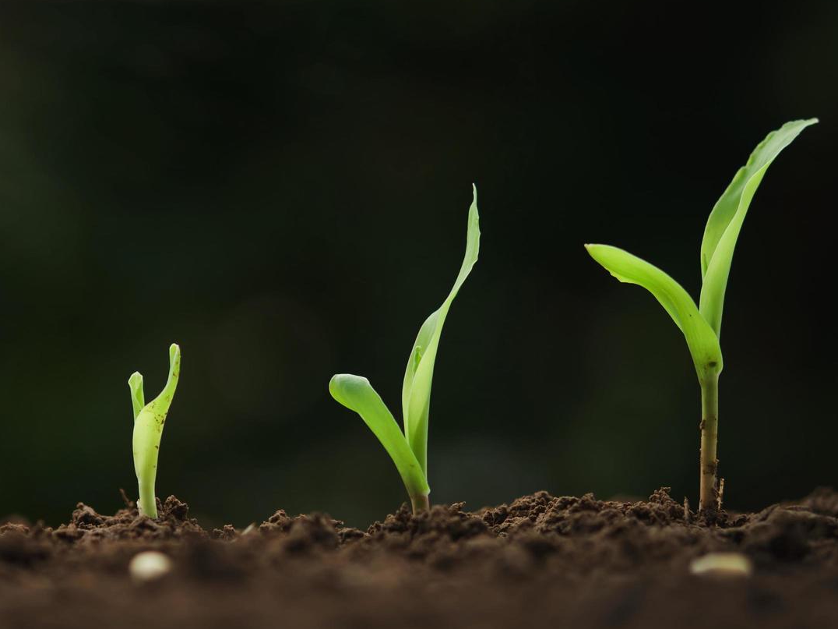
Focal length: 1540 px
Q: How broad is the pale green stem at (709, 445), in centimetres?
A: 0.4 centimetres
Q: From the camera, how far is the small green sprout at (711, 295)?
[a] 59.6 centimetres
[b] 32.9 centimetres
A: b
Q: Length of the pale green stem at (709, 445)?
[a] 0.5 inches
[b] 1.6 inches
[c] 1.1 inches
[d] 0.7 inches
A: c
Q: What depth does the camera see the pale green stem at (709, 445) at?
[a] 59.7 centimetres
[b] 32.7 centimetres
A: b
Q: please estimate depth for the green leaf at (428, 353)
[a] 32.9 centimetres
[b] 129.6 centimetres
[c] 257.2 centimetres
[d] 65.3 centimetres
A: a
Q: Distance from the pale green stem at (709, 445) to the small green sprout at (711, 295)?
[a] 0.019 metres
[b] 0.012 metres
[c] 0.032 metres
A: c
